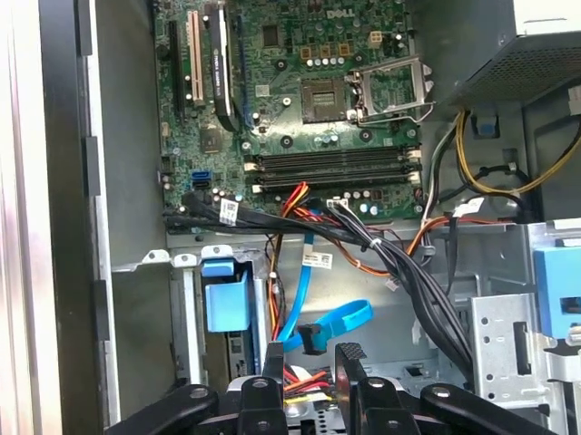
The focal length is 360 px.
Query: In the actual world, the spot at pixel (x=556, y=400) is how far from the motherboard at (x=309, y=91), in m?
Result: 0.294 m
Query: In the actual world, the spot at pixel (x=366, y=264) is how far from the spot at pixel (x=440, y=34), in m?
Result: 0.210 m
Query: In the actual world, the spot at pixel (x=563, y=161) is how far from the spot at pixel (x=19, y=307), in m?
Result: 0.513 m
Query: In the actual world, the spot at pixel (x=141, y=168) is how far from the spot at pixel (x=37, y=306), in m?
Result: 0.197 m
